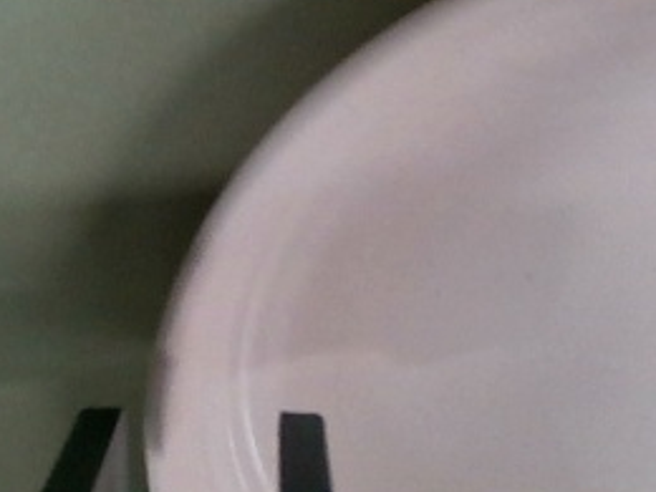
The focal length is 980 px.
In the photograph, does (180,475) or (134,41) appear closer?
(134,41)

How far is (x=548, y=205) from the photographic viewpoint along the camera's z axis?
0.20 m

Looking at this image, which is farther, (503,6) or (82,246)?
(82,246)

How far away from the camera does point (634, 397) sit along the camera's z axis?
231mm

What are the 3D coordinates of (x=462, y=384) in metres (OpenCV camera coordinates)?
(0.029, 0.030, 0.221)

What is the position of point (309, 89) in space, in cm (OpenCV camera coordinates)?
(-0.4, -3.0, 18.7)

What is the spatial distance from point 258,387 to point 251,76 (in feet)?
0.21

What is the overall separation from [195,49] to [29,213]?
4.7 cm

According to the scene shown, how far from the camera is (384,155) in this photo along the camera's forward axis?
0.19 metres

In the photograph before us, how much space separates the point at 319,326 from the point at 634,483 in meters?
0.09

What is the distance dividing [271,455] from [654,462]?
0.301ft

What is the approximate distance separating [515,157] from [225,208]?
0.06m

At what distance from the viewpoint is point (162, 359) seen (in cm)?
19.5

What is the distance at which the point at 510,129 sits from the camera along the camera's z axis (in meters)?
0.19

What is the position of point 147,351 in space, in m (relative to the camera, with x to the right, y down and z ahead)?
(-0.039, 0.022, 0.210)

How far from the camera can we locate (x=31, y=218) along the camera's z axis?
0.624ft

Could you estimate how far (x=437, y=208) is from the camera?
19.8cm

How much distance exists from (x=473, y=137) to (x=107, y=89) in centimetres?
7.1

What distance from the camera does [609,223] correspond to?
0.681 ft

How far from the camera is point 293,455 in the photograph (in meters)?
0.15

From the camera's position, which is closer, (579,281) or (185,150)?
(185,150)
